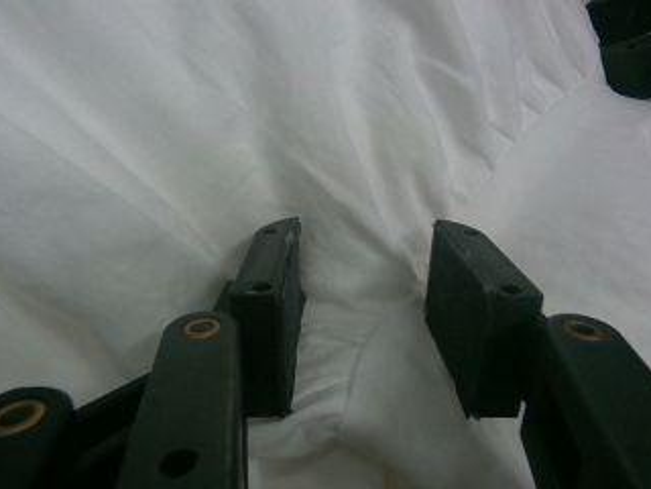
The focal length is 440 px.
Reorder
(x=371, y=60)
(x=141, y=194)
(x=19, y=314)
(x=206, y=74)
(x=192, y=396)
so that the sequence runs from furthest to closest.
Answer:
(x=371, y=60)
(x=206, y=74)
(x=141, y=194)
(x=19, y=314)
(x=192, y=396)

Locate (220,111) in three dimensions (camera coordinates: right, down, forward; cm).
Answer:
(-3.4, -4.4, 14.4)

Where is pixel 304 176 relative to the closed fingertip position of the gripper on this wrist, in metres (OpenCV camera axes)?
(-0.017, -0.032, 0.044)

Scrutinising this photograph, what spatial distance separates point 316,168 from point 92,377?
0.318 feet

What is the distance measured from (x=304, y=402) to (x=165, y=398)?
0.054 m

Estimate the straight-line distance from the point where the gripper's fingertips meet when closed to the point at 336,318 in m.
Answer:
0.039

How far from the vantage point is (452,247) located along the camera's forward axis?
3.83 inches

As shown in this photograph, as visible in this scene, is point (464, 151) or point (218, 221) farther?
point (464, 151)

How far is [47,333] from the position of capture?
99mm

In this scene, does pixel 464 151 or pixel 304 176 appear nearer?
pixel 304 176

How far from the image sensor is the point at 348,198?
0.525 ft

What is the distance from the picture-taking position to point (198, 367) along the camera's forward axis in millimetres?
66

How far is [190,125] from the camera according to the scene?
0.137 m

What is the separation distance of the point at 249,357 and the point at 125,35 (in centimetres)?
10.4

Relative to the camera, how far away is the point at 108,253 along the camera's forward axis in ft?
0.359

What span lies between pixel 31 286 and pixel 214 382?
6.4 centimetres

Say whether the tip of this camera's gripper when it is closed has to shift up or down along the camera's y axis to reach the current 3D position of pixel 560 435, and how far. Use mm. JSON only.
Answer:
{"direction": "down", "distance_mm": 20}

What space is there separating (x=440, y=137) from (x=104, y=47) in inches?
5.14

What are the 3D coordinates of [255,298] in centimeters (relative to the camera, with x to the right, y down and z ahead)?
(-1.3, 1.0, 8.1)

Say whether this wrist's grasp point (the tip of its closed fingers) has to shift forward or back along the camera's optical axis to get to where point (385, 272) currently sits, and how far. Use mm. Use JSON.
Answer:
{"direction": "forward", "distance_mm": 47}

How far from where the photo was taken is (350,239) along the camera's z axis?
0.523 ft

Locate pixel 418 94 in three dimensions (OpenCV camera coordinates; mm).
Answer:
(40, -64, 190)

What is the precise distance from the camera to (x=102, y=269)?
0.353ft

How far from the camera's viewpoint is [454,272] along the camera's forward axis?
0.311ft

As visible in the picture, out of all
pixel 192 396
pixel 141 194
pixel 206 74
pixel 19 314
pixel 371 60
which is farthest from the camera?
pixel 371 60

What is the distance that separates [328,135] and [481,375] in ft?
0.356

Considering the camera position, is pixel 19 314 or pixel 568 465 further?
pixel 19 314
